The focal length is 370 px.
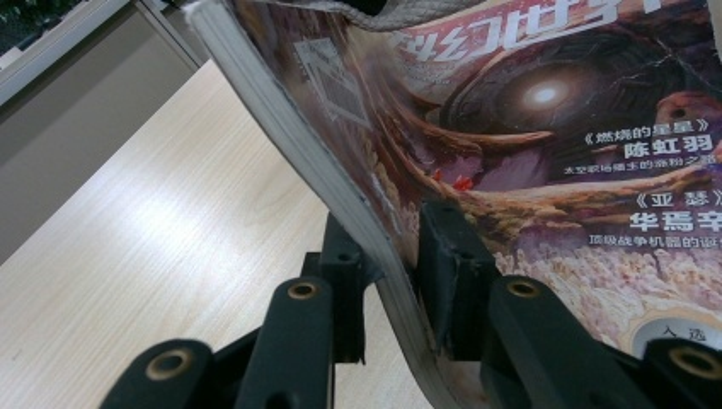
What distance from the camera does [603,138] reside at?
0.156m

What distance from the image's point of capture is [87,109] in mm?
1158

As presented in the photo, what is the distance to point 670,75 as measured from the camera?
6.32 inches

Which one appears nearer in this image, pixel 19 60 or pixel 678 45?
pixel 678 45

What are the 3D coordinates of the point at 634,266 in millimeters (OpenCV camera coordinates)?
(81, 18, 108)

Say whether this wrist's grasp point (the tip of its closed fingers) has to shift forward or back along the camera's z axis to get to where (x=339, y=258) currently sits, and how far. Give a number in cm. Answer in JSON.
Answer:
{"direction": "back", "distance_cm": 3.5}

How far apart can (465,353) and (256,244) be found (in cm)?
17.7

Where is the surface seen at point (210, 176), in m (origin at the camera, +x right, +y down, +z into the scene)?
(-0.129, -0.024, 0.315)

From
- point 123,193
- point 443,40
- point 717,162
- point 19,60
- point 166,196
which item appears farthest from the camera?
point 19,60

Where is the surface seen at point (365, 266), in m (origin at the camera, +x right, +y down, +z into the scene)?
(0.001, 0.014, 0.083)

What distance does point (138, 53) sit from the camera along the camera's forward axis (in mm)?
1226

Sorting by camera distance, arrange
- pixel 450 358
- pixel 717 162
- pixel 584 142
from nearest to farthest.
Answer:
pixel 450 358
pixel 717 162
pixel 584 142

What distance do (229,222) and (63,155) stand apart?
1220 mm

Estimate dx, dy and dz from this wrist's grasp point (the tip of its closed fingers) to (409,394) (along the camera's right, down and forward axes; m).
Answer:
(0.009, 0.064, 0.025)

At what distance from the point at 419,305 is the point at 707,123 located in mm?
130

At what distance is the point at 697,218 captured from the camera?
107 mm

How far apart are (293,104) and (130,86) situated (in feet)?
4.696

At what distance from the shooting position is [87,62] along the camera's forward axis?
113.4cm

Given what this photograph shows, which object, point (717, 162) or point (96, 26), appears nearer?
point (717, 162)

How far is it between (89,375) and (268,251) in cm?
13.8

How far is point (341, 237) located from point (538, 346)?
0.151ft

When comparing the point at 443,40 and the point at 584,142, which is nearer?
the point at 584,142

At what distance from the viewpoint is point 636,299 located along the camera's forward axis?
0.101m

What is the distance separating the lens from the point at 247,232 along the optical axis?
243 mm

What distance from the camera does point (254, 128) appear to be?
1.080ft

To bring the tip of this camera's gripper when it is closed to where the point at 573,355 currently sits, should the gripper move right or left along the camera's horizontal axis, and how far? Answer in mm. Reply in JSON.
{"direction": "right", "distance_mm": 21}

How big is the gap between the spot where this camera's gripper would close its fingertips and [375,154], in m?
0.030
